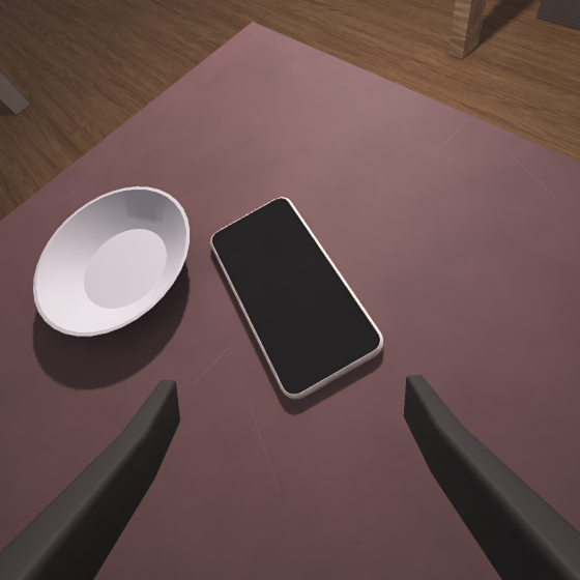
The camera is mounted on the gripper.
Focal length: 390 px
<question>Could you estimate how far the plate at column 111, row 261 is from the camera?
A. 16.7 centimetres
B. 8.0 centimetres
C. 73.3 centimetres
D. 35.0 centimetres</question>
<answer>D.</answer>
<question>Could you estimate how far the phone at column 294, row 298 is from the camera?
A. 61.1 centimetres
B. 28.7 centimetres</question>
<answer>B.</answer>
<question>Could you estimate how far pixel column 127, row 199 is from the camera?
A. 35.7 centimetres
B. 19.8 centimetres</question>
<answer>A.</answer>
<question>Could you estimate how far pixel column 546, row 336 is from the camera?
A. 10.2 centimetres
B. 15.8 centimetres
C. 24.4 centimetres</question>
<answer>C.</answer>
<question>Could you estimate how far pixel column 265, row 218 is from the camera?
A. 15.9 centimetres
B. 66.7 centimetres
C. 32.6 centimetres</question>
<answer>C.</answer>
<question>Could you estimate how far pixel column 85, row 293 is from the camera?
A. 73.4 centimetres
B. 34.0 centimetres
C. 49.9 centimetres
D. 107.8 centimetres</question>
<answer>B.</answer>
